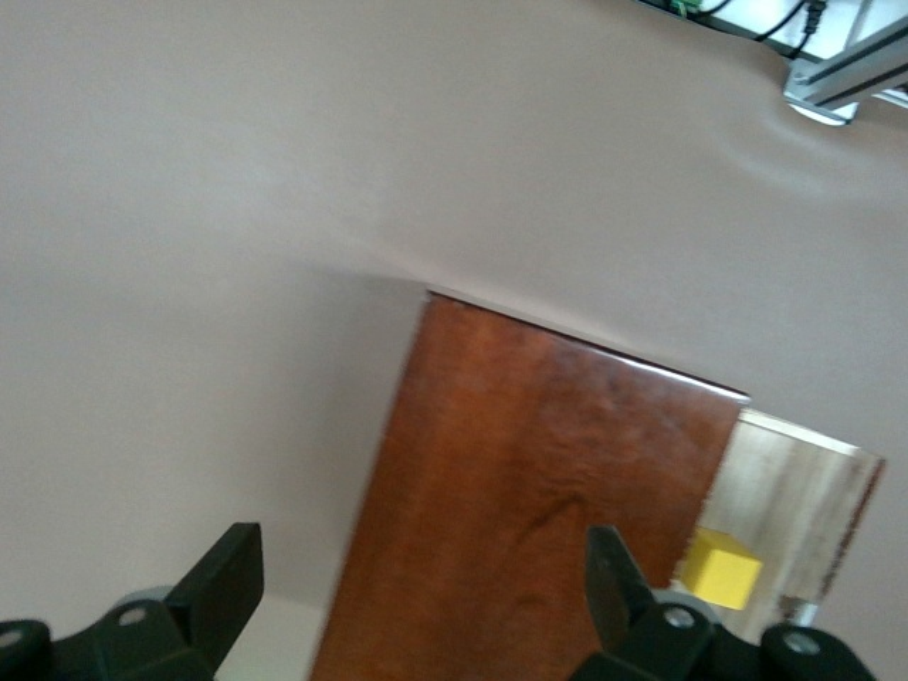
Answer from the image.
the yellow block seen at [720, 573] forward offset from the fingertips along the gripper's pointing direction	30.5 cm.
the yellow block seen at [720, 573] horizontal offset from tool tip	24.1 cm right.
gripper line to the yellow block seen at [720, 573], vertical (wrist cam)	16.6 cm down.
